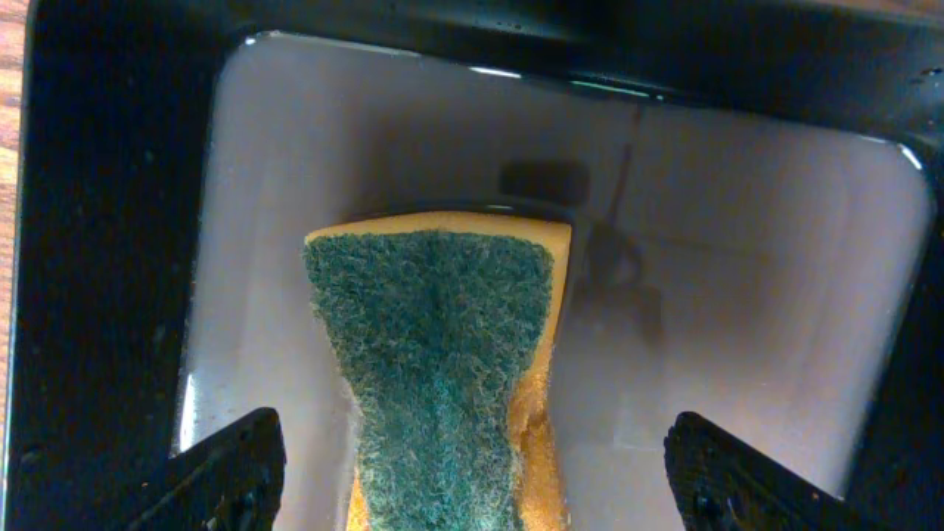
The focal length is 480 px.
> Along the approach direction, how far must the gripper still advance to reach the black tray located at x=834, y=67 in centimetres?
about 2.4 centimeters
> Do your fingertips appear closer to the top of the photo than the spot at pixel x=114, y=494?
yes
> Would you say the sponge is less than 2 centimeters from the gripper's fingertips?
no
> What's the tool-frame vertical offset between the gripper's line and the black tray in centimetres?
up: 6.7 centimeters
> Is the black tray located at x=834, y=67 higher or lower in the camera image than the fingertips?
higher
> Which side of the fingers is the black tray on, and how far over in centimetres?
right: 6.6 centimeters
